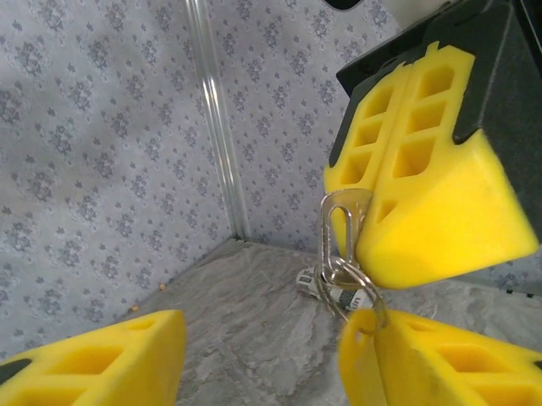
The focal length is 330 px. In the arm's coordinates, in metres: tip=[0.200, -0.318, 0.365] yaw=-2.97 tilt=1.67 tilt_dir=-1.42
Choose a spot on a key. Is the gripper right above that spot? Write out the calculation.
Key: at (338, 222)
Where the gripper would land: below the image
Offset right in the image ≈ 0.019 m
Offset up in the image ≈ 0.006 m
Image right, in the arm's axes = (cos(yaw), sin(yaw)) = (cos(-2.97), sin(-2.97)) = (-0.985, -0.171)
Image up, in the arm's axes = (-sin(yaw), cos(yaw)) = (0.171, -0.985)
Move = offset right * image right + offset up * image up = 0.019 * (-0.985, -0.171) + 0.006 * (0.171, -0.985) = (-0.018, -0.009) m
Goal = tip + move = (0.200, -0.318) + (-0.018, -0.009) = (0.182, -0.327) m
Length of the move = sqrt((-0.018)^2 + (-0.009)^2) = 0.02012 m
Lined up (within 0.02 m)? 0.02012 >= 0.02, so no
